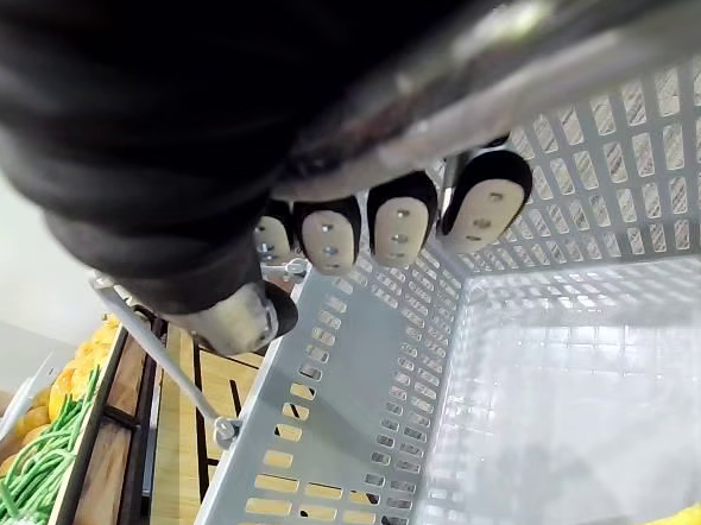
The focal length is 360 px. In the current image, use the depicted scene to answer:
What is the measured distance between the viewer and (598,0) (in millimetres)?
39

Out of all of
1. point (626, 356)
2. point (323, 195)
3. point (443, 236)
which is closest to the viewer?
point (323, 195)

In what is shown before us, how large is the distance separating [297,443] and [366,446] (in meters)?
0.065

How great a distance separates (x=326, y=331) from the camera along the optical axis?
0.238 m

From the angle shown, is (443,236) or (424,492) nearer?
(443,236)

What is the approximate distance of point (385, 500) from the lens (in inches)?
10.02

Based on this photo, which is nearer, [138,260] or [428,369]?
[138,260]

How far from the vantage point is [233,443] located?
0.579 feet

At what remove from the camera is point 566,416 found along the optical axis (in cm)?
26.3

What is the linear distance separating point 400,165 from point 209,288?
0.047m

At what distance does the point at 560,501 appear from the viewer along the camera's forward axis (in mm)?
240

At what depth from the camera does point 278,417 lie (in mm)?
197

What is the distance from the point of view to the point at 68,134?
0.047 meters

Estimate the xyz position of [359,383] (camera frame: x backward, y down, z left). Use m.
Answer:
(-0.251, 0.086, -0.006)

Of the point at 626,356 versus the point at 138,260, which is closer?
the point at 138,260

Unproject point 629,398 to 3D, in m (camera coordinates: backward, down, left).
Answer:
(-0.248, 0.093, -0.189)

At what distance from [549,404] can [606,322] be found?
7.4cm

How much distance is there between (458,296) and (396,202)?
0.288 metres

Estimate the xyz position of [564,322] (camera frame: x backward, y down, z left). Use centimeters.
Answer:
(-29.4, 4.8, -17.1)

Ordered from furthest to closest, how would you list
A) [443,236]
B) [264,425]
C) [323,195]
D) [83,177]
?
[264,425] > [443,236] > [323,195] > [83,177]

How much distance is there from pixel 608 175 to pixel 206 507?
30.1cm

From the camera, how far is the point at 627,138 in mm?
211

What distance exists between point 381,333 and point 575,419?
5.85 inches
